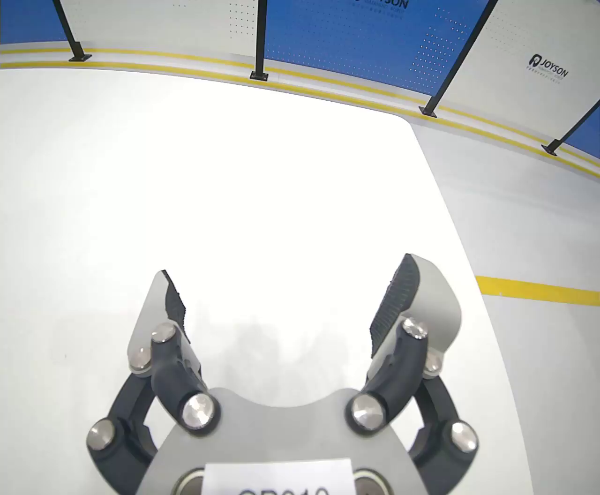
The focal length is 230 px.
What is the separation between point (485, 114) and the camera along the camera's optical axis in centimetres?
182.7

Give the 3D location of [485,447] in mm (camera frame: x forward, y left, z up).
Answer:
(155, -155, -152)

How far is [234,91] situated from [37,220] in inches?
13.09

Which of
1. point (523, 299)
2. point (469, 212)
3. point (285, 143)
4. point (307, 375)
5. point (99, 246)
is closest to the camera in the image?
point (307, 375)

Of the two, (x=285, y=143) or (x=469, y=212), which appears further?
(x=469, y=212)

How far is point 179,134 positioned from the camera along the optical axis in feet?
0.992

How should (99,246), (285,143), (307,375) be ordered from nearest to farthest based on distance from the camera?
(307,375) < (99,246) < (285,143)

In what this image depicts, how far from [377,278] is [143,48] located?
8.254ft

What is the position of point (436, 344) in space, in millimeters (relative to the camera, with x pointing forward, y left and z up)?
(71, -49, -31)

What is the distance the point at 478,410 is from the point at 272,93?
499 millimetres

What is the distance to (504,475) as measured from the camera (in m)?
0.144

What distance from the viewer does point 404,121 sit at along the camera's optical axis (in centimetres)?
40.8

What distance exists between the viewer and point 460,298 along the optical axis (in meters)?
0.219

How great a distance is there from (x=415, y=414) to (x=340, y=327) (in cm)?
8.2

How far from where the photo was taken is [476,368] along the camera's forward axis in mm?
185

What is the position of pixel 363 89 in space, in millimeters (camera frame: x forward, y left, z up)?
(1839, -653, 1384)

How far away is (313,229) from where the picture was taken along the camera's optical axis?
243mm

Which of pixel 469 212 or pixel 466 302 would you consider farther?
pixel 469 212

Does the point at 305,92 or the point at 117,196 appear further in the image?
the point at 305,92

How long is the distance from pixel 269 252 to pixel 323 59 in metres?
2.112

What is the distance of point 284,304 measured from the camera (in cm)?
19.6

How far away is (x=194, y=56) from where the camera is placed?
5.590 feet

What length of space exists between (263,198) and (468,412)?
0.272m
